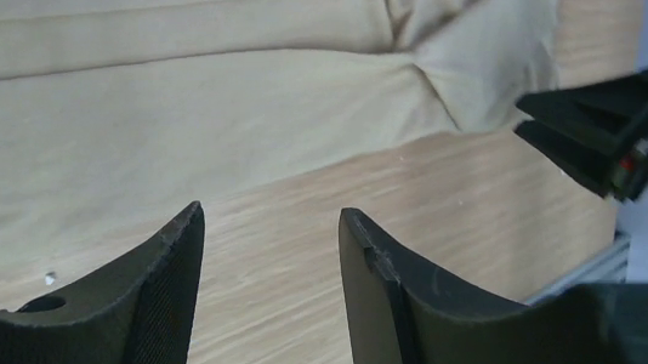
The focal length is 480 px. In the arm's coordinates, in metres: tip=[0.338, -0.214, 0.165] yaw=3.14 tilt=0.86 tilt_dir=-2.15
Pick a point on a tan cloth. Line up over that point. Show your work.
Tan cloth: pixel (285, 17)
Spot straight below the gripper: (138, 141)
Gap right in the picture ≈ 0.100 m
Gap up in the picture ≈ 0.073 m
Picture right, in the arm's axes = (cos(yaw), sin(yaw)) = (cos(3.14), sin(3.14)) = (-1.000, 0.002)
Picture up, in the arm's axes = (-sin(yaw), cos(yaw)) = (-0.002, -1.000)
Move = gap right × picture right + gap up × picture up = 0.100 × (-1.000, 0.002) + 0.073 × (-0.002, -1.000) = (-0.100, -0.073) m
Target = tip + move = (0.338, -0.214) + (-0.100, -0.073) = (0.238, -0.287) m
Length of the move = √((-0.100)² + (-0.073)²) = 0.124 m
Lined up before moving (within 0.02 m)? 0.124 ≥ 0.02, so no
